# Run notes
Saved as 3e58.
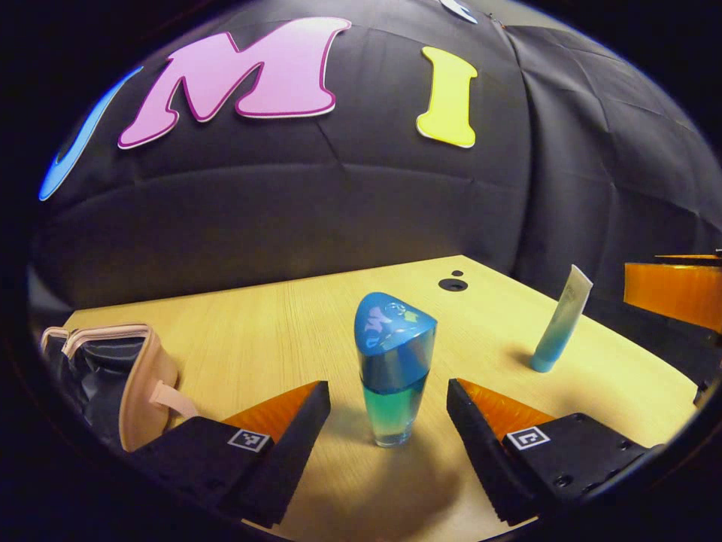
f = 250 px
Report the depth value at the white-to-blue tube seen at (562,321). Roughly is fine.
17 centimeters or so.
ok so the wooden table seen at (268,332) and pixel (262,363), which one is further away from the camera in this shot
The wooden table seen at (268,332) is more distant.
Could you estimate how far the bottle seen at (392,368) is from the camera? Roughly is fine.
The bottle seen at (392,368) sits about 8 centimeters away.
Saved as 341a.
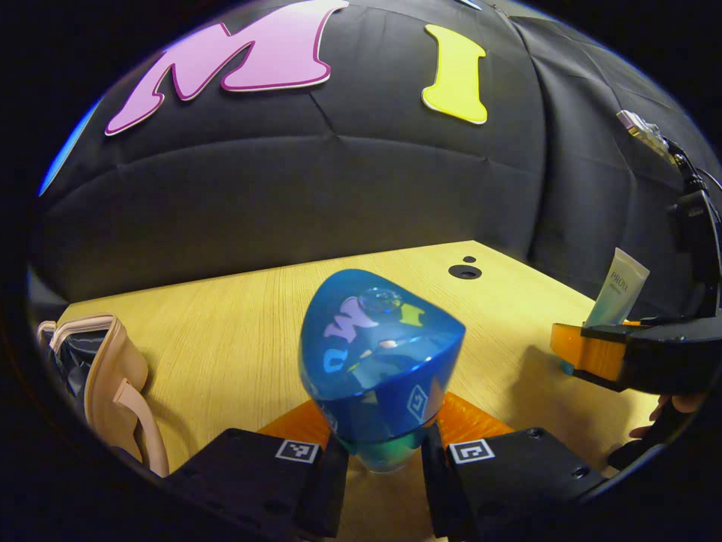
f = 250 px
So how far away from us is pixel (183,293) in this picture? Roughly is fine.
33 centimeters, roughly.
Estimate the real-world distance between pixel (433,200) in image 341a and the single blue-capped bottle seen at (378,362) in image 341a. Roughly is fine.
That's roughly 39 centimeters.
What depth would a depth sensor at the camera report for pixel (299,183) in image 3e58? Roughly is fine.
Approximately 34 centimeters.
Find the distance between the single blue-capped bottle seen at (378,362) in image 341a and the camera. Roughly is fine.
Roughly 5 centimeters from the viewpoint.
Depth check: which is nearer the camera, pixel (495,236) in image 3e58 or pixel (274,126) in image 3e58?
Pixel (274,126) in image 3e58, it seems.
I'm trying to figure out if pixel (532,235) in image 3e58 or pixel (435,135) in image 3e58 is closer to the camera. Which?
Pixel (435,135) in image 3e58, I think.
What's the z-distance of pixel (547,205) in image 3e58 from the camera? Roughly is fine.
Close to 49 centimeters.
